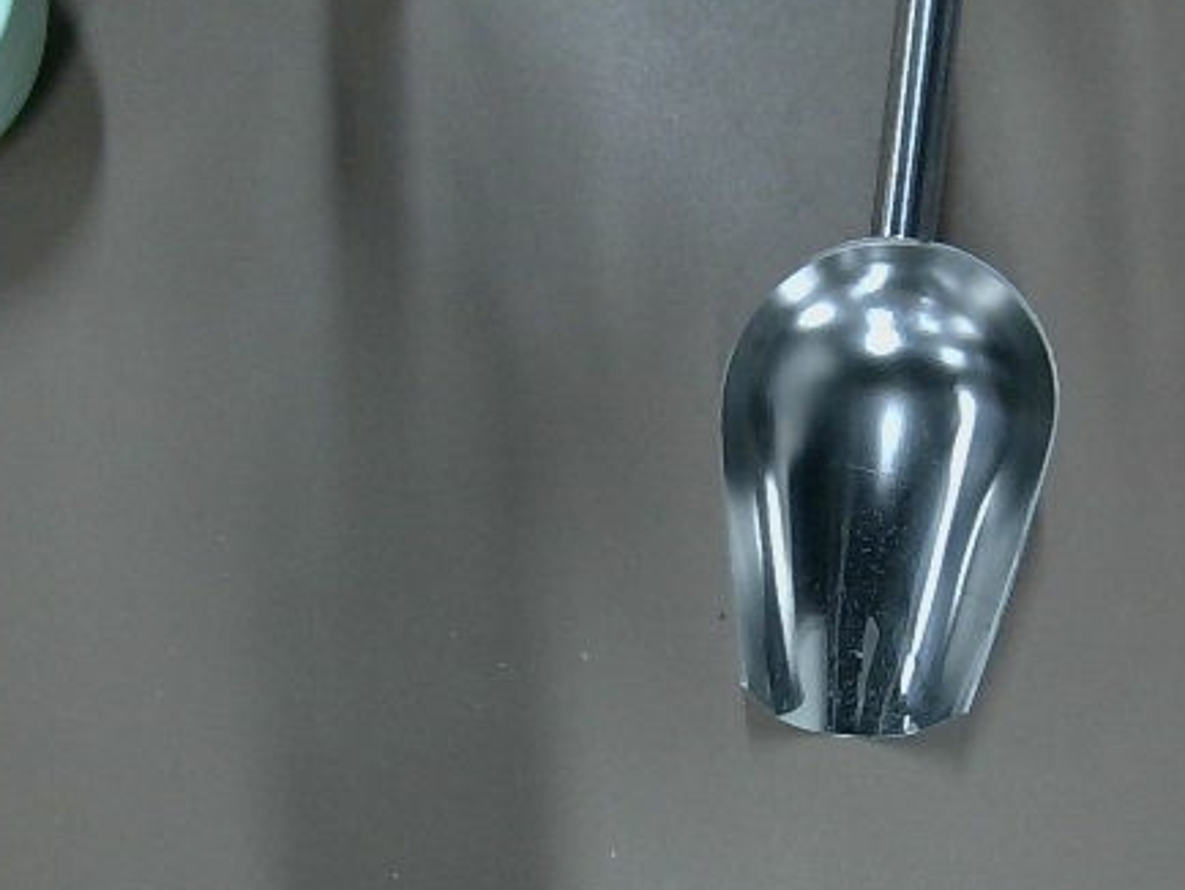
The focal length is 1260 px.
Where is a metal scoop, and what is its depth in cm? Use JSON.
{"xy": [888, 408], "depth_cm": 36.9}
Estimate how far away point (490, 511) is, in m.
0.406
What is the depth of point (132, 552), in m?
0.413
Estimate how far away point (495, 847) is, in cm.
40.2
